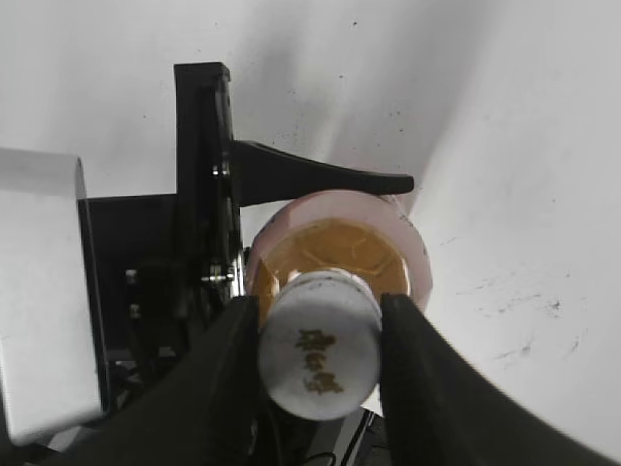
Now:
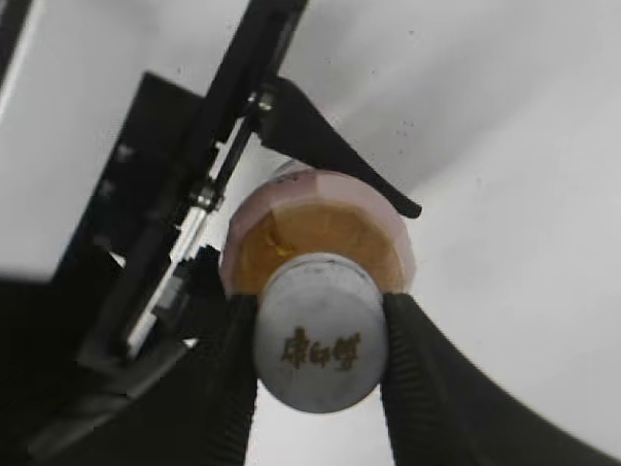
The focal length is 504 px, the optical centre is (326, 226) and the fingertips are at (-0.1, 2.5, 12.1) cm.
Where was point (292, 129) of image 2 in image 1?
[260, 179]
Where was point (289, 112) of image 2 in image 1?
[249, 168]
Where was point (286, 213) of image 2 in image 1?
[271, 256]
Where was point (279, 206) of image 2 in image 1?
[265, 253]
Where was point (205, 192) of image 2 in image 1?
[214, 270]
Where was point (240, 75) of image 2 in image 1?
[196, 158]
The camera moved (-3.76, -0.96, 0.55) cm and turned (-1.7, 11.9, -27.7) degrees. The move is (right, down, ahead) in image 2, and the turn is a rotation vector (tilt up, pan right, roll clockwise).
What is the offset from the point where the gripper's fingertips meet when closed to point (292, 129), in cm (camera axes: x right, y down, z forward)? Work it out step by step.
In image 1: (260, 179)
Lens distortion: small
With the camera's turn undone = (260, 179) rotated by (1.7, -11.9, 27.7) degrees = (188, 110)
Parallax in x = 188 - 292 = -104 px
Pixels from centre = 188 - 326 = -138 px
Depth = (focal length * move right - pixels from centre * move ahead) / parallax = (504 * (-3.76) - (-138) * 0.55) / (-104) = (-1895.04 - (-75.9)) / (-104) = -1819.14 / (-104) = 17.5 cm
Right of the camera = (x - centre x) * depth / focal length = (292 - 326) * 17.5 / 504 = -1.2 cm
Down from the camera = (y - centre y) * depth / focal length = (129 - 226) * 17.5 / 504 = -3.4 cm
Offset = (right, down, depth) - fingertips = (-1.2, -3.4, 17.5) - (-0.1, 2.5, 12.1) = (-1.1, -5.9, 5.4) cm
Between the fingers? no
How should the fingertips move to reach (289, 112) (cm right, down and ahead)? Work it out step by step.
In image 1: (249, 168)
Lens distortion: small
With the camera's turn undone = (249, 168) rotated by (1.7, -11.9, 27.7) degrees = (183, 94)
Parallax in x = 183 - 289 = -106 px
Pixels from centre = 183 - 326 = -143 px
Depth = (focal length * move right - pixels from centre * move ahead) / parallax = (504 * (-3.76) - (-143) * 0.55) / (-106) = (-1895.04 - (-78.65)) / (-106) = -1816.39 / (-106) = 17.1 cm
Right of the camera = (x - centre x) * depth / focal length = (289 - 326) * 17.1 / 504 = -1.3 cm
Down from the camera = (y - centre y) * depth / focal length = (112 - 226) * 17.1 / 504 = -3.9 cm
Offset = (right, down, depth) - fingertips = (-1.3, -3.9, 17.1) - (-0.1, 2.5, 12.1) = (-1.2, -6.4, 5.0) cm
Between the fingers? no
